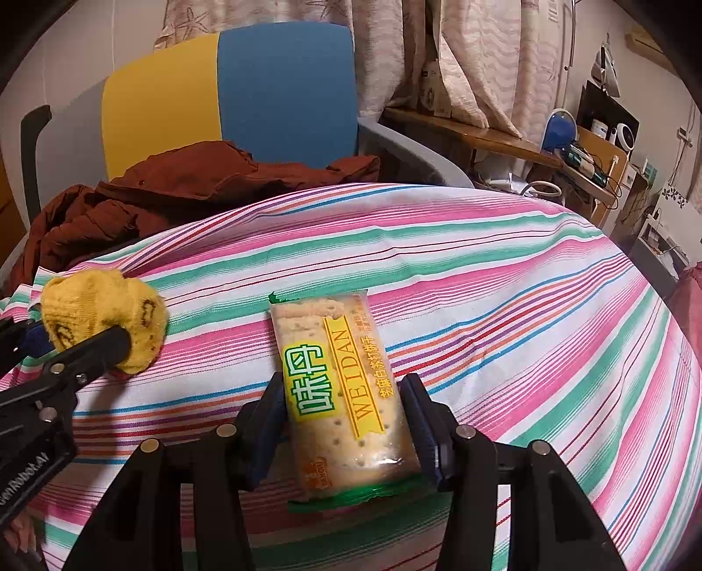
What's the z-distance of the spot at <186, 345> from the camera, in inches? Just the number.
5.3

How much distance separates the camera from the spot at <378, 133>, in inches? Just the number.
21.6

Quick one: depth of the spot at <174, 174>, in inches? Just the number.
10.6

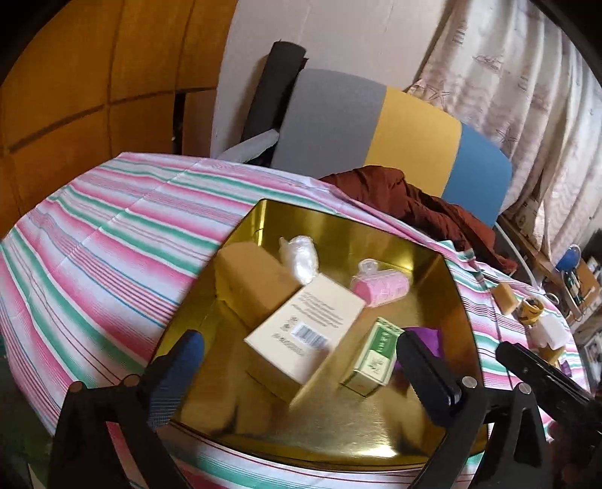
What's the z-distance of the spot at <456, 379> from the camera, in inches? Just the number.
2.5

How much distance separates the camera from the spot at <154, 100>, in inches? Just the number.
24.2

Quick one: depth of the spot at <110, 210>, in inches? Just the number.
11.6

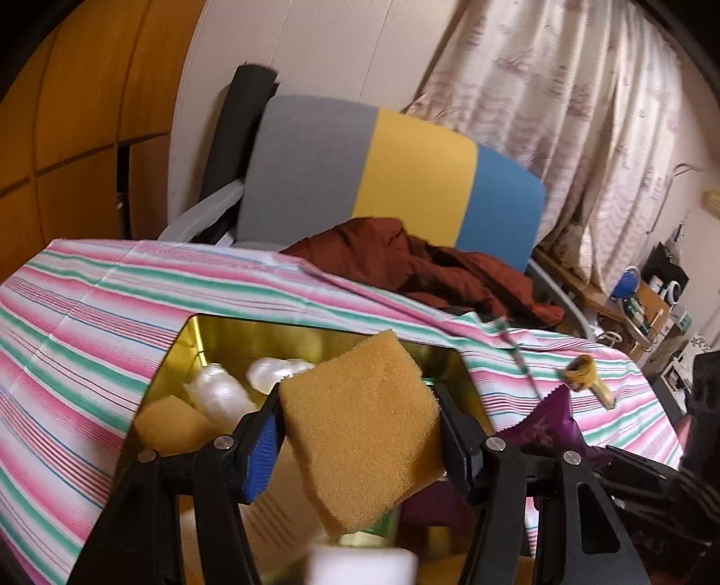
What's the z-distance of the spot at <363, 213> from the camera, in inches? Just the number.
33.9

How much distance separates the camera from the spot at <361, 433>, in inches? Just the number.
3.4

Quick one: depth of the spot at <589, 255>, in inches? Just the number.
37.7

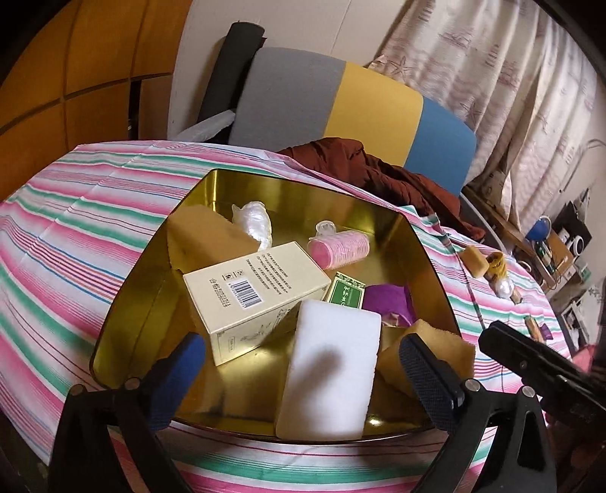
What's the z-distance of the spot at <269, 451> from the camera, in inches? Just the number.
4.9

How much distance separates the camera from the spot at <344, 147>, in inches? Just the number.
21.3

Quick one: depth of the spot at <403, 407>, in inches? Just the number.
6.5

